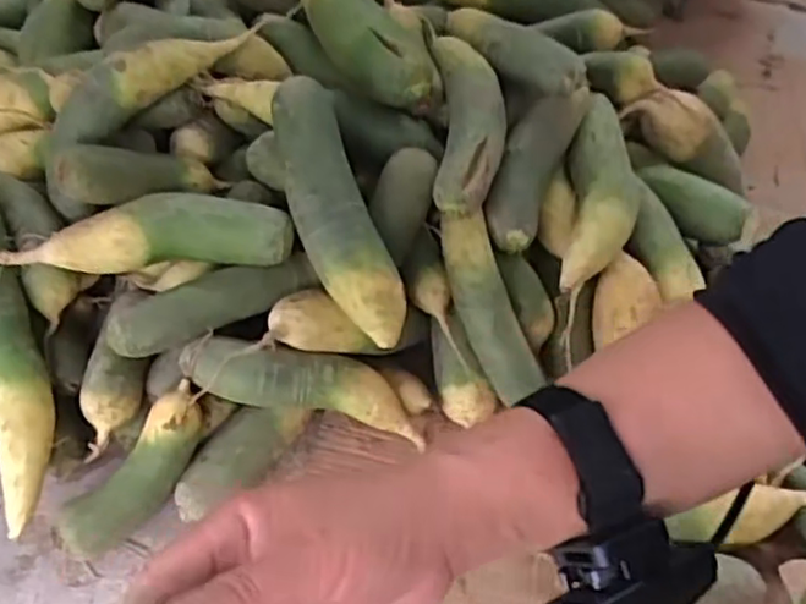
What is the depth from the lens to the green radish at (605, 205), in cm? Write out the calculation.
Edge pixels: (592, 95), (580, 287)
Physical size parallel to the image plane: about 18.4 cm
Size in the image = sqrt((592 - 580)^2 + (287 - 95)^2) = 192 px
Focal length: about 850 px
Depth = focal length * physical size / size in the image = 850 * 18.4 / 192 = 81.5 cm
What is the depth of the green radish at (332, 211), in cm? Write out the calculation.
Edge pixels: (283, 81), (387, 348)
Physical size parallel to the image plane: about 25.0 cm
Size in the image = sqrt((387 - 283)^2 + (348 - 81)^2) = 287 px
Depth = focal length * physical size / size in the image = 850 * 25.0 / 287 = 74.0 cm
